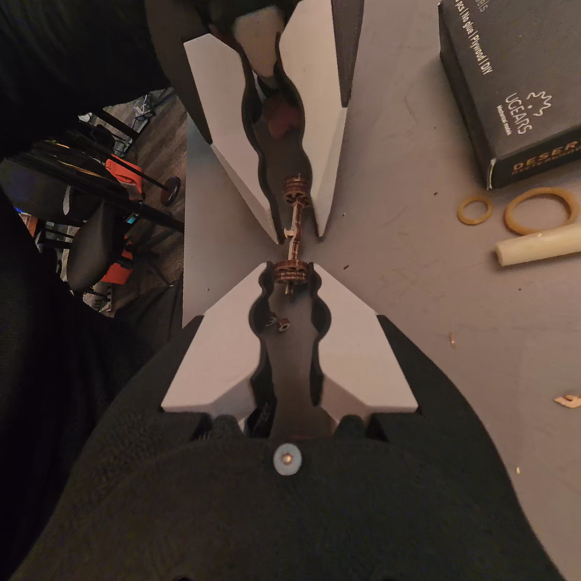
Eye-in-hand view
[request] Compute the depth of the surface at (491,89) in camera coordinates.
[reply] 94 millimeters
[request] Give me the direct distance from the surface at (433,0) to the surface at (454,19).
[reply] 62 millimeters
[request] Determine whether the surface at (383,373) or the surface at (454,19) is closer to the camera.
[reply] the surface at (383,373)
